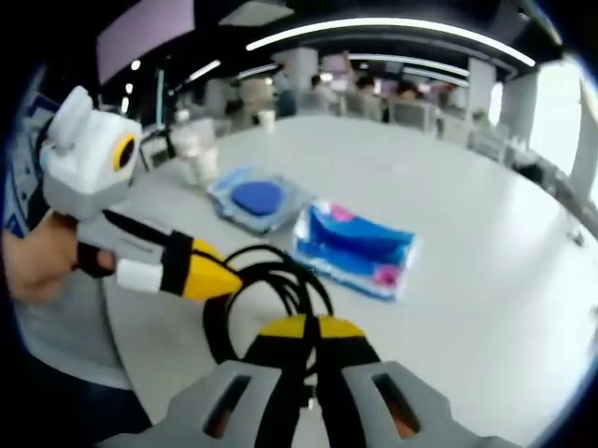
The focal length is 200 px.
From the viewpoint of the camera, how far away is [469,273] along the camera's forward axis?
0.617ft

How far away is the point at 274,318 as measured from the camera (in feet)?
0.56

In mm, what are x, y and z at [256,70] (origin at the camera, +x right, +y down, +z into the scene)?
(-1319, -3992, 3733)

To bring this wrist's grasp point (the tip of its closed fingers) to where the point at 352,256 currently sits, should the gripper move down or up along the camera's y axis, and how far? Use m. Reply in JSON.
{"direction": "up", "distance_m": 0.023}

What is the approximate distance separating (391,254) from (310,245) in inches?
3.68

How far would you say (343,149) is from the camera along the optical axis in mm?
519

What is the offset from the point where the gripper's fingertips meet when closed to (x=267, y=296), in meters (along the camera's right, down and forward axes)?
(-0.053, 0.015, 0.063)

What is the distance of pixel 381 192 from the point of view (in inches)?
13.29

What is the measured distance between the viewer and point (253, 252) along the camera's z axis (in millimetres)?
237

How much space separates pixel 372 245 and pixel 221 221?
221mm

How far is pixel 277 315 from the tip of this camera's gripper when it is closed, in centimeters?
6.8

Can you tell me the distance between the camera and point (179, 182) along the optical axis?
428mm

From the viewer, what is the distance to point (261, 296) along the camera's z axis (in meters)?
0.19

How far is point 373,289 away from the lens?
188mm

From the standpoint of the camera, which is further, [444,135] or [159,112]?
[444,135]

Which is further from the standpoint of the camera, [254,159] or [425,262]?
[254,159]

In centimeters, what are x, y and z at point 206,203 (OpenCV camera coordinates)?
(-19.0, -4.7, 33.6)

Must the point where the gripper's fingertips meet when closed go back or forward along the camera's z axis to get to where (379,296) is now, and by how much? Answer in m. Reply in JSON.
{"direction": "forward", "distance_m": 0.055}

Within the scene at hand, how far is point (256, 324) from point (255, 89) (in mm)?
5203

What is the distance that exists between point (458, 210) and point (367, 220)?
0.20m

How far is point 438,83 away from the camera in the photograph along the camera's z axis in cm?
317.0

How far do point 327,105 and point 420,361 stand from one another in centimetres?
304.5

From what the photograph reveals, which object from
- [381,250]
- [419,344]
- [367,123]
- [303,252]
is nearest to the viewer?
[419,344]

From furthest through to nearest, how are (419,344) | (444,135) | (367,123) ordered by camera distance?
1. (444,135)
2. (367,123)
3. (419,344)

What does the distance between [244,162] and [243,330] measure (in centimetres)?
42.6

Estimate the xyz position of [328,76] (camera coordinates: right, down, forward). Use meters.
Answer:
(0.353, -2.707, 2.769)

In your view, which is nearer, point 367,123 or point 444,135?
point 367,123
